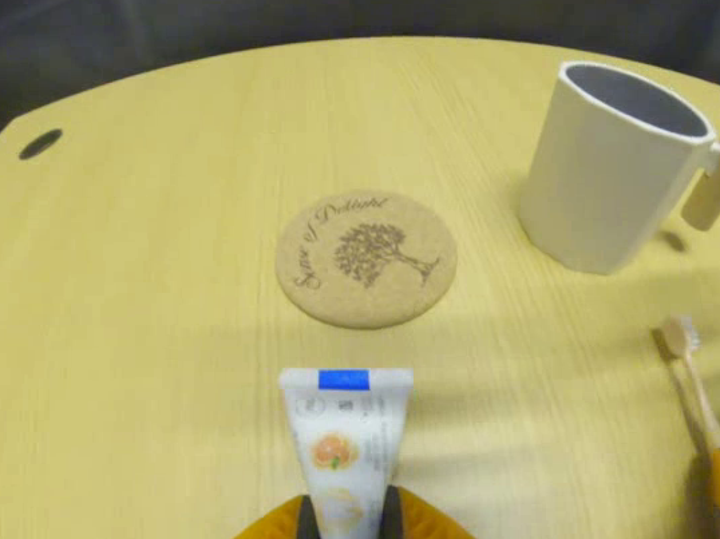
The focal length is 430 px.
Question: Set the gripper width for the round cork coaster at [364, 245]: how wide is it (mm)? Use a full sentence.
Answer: The round cork coaster at [364, 245] is approximately 96 millimeters in width.

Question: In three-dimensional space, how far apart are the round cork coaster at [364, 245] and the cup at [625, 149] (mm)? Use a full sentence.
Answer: A straight line from the round cork coaster at [364, 245] to the cup at [625, 149] would be 146 millimeters long.

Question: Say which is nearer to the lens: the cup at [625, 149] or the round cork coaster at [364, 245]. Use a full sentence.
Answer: For the cup at [625, 149] versus the round cork coaster at [364, 245], closer to the camera is the cup.

